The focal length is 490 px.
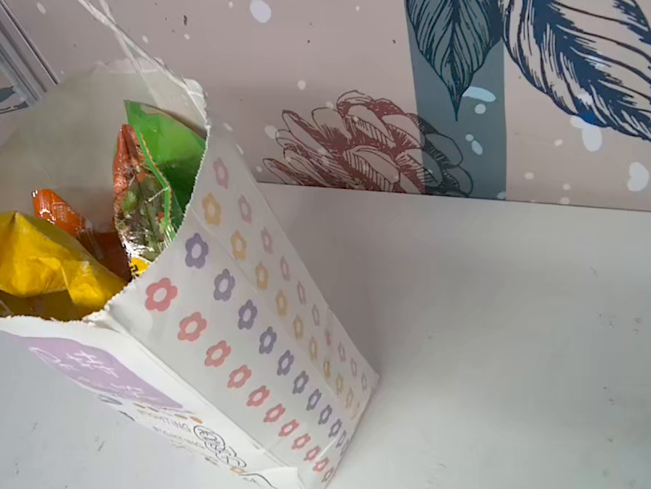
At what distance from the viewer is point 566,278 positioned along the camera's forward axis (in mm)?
450

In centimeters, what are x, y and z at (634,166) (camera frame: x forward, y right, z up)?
(47.2, 28.1, 6.6)

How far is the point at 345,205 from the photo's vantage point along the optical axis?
0.59 metres

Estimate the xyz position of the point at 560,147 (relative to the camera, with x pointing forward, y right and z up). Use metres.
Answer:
(0.488, 0.222, 0.085)

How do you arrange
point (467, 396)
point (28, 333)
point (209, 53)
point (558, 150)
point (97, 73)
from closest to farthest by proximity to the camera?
point (28, 333) < point (97, 73) < point (467, 396) < point (558, 150) < point (209, 53)

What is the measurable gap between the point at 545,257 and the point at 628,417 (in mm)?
151

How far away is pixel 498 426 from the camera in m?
0.38

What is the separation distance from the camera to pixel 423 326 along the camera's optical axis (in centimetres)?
45.6

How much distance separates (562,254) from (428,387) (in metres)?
0.17

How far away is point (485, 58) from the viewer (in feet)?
1.51

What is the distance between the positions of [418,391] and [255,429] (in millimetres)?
174

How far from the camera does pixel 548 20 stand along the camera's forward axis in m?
0.42

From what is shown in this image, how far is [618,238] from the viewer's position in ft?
1.52

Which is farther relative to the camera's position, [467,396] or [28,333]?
[467,396]

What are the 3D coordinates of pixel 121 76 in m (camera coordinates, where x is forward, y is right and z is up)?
(0.314, -0.134, 0.101)

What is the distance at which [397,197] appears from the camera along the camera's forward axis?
57.7 cm

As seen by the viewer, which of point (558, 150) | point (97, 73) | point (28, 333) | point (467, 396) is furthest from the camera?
point (558, 150)

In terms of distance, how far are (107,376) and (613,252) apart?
0.43 m

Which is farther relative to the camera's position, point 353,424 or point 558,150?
point 558,150

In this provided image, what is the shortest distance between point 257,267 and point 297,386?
88 mm

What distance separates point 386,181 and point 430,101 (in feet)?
0.38

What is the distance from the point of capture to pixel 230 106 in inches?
24.35

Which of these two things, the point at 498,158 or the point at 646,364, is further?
the point at 498,158
